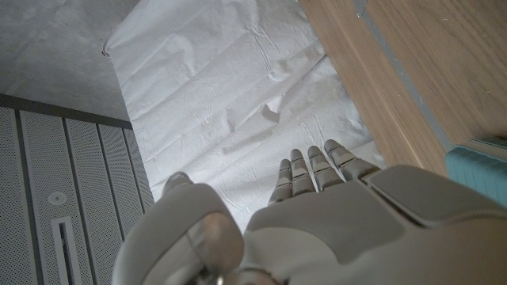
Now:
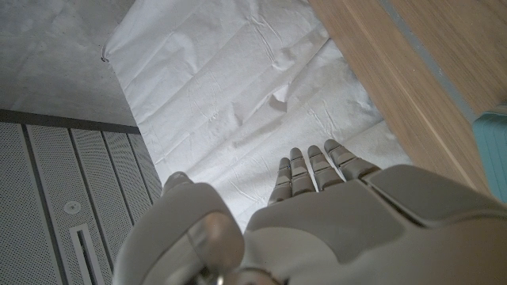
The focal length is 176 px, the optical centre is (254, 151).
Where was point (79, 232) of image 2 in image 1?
[61, 224]
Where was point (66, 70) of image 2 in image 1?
[65, 60]
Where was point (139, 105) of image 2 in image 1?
[134, 102]
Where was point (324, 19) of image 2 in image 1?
[321, 36]
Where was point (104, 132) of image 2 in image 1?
[100, 125]
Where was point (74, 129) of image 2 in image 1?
[68, 119]
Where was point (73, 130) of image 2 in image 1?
[67, 120]
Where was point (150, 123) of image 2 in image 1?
[144, 120]
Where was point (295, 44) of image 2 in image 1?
[292, 57]
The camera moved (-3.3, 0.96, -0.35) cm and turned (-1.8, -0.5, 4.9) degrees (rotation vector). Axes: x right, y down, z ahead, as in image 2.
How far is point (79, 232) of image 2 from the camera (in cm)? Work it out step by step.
Match in image 1: (61, 224)
Lens distortion: small, but non-square pixels can throw off triangulation
Estimated depth ≈ 101.6 cm
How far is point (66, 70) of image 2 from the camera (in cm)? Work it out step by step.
Match in image 1: (65, 60)
Lens distortion: small, but non-square pixels can throw off triangulation
Estimated depth ≈ 97.0 cm
